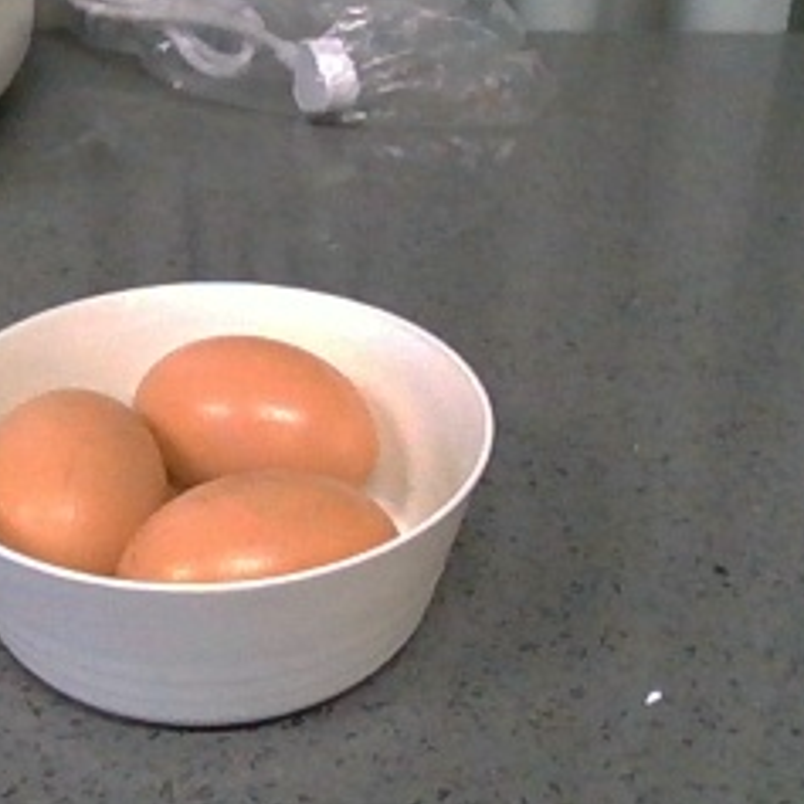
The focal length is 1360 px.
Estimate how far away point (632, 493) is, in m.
0.334
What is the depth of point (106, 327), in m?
0.320
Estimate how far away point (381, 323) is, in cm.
31.2
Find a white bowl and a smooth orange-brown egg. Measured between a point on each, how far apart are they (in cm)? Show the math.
White bowl: at (164, 653), depth ≈ 24.1 cm
Smooth orange-brown egg: at (232, 405), depth ≈ 29.8 cm
Offset across the image ≈ 4.6 cm
Depth offset = 29.8 - 24.1 = 5.7 cm
Distance = sqrt(offset across the image^2 + depth offset^2) = sqrt(4.6^2 + 5.7^2) = 7.3 cm
